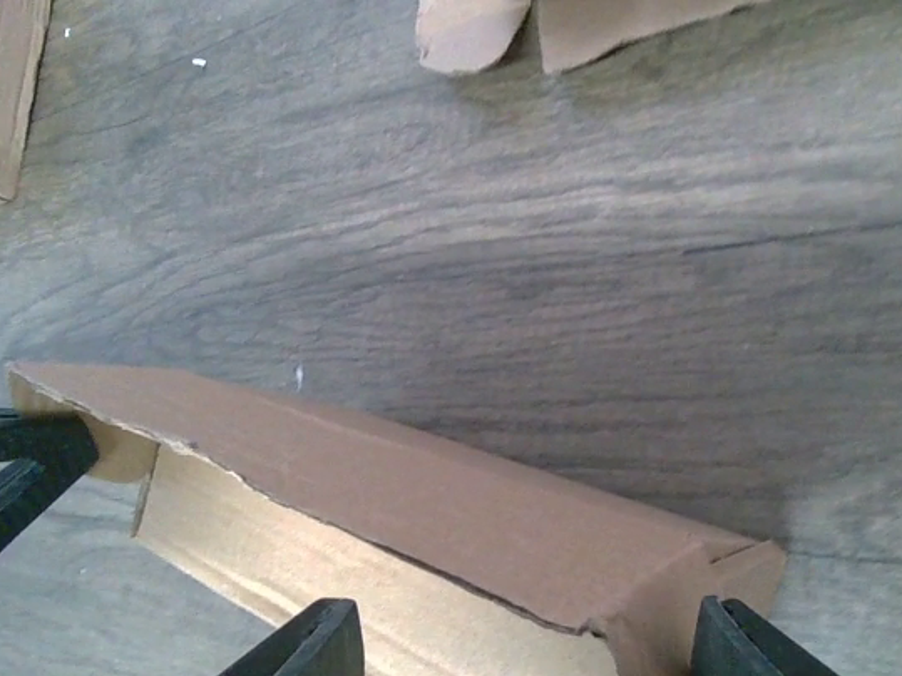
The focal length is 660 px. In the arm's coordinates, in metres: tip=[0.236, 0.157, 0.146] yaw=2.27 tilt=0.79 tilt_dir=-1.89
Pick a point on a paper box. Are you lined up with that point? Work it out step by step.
Paper box: pixel (462, 34)
Where the gripper would land if it went straight down: (721, 586)
Gap right in the picture ~ -0.094 m
Gap up in the picture ~ 0.233 m
Picture right, in the arm's axes = (cos(yaw), sin(yaw)) = (cos(2.27), sin(2.27)) = (-0.644, 0.765)
Picture up, in the arm's axes = (-sin(yaw), cos(yaw)) = (-0.765, -0.644)
Move = gap right * picture right + gap up * picture up = -0.094 * (-0.644, 0.765) + 0.233 * (-0.765, -0.644) = (-0.118, -0.222) m
Target = tip + move = (0.236, 0.157) + (-0.118, -0.222) = (0.118, -0.065) m
Length of the move = sqrt((-0.118)**2 + (-0.222)**2) = 0.251 m
Lined up (within 0.02 m)? 0.251 >= 0.02, so no
